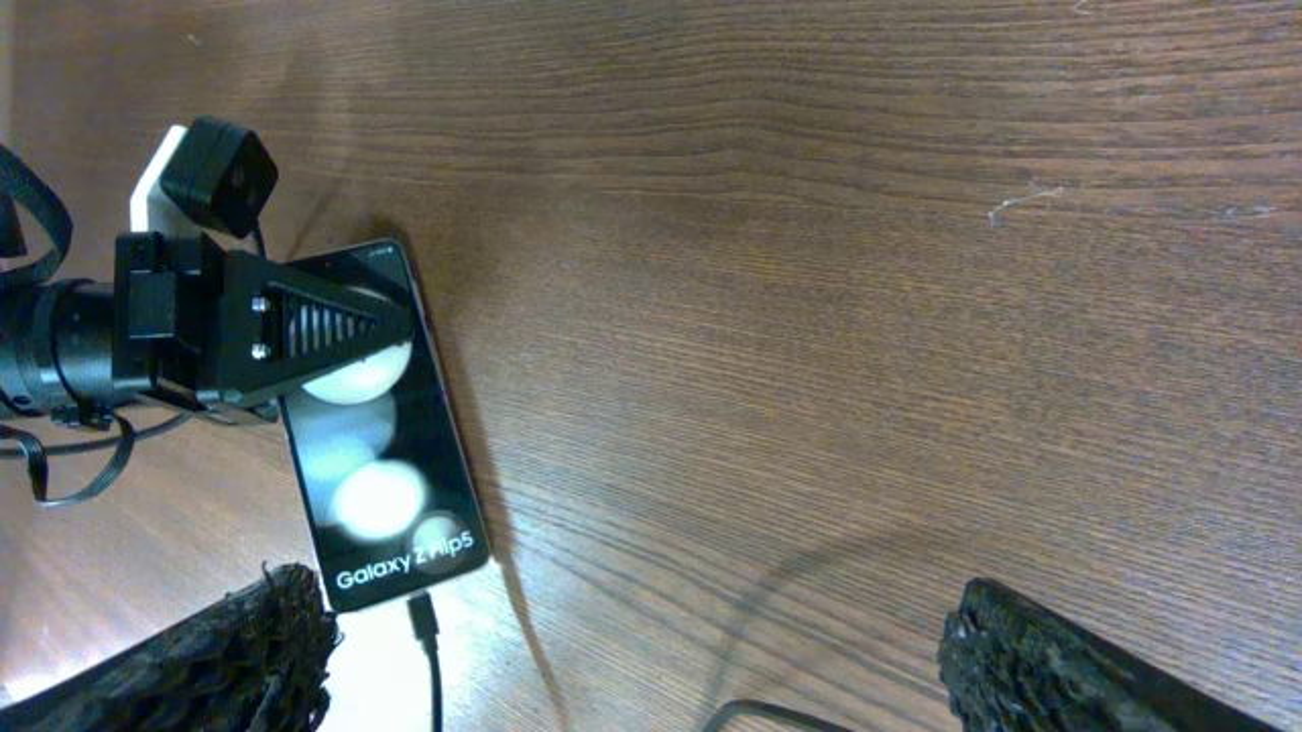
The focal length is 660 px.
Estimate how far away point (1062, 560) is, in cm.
18.2
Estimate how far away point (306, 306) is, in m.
0.287
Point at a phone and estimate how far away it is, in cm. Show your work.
Position in the image: (395, 519)
Endpoints: (292, 444), (447, 402)
Apparent span = √((447 - 292)² + (444 - 402)²) = 161 px
True span ≈ 7.4 cm
Distance = focal length × true span / apparent span = 660 × 7.4 / 161 = 30.3 cm
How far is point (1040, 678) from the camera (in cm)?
7.5
